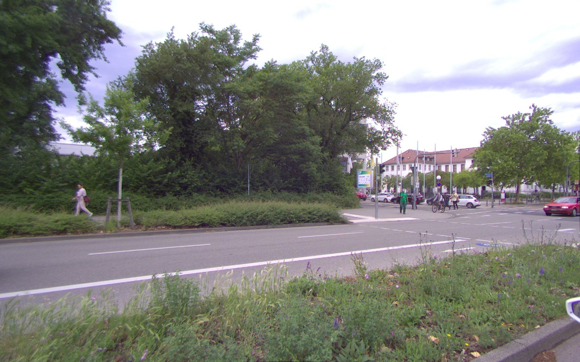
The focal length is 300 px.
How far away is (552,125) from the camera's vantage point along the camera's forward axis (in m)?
36.7

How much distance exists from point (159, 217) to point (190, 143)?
9868mm

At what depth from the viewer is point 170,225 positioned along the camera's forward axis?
451 inches

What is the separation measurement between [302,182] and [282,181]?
269 centimetres

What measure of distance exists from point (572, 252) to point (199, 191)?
17.8 metres

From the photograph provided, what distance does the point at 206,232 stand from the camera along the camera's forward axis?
35.1 feet

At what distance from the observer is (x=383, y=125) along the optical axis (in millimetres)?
29972

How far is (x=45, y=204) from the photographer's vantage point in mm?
14340

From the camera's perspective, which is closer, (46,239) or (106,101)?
(46,239)

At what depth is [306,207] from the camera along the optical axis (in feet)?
46.9

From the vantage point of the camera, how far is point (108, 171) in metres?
17.0

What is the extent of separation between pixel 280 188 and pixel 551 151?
132ft

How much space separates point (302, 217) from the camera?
1453cm

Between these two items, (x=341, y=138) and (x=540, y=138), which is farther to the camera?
(x=540, y=138)

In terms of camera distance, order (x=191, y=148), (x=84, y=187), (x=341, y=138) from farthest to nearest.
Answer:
(x=341, y=138) → (x=191, y=148) → (x=84, y=187)

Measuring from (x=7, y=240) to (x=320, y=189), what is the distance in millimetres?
21570

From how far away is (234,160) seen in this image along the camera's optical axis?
78.4 feet

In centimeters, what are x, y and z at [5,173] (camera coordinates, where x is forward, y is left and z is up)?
(1444, 1392, 44)

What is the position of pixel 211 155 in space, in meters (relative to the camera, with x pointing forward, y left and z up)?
(25.00, 6.82, 2.20)

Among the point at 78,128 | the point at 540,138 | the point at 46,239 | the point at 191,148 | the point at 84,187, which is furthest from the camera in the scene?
the point at 540,138

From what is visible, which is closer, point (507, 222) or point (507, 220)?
point (507, 222)

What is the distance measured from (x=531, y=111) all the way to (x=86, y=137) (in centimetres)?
5106

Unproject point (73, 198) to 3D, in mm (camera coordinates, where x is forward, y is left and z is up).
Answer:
(14568, 10731, -693)
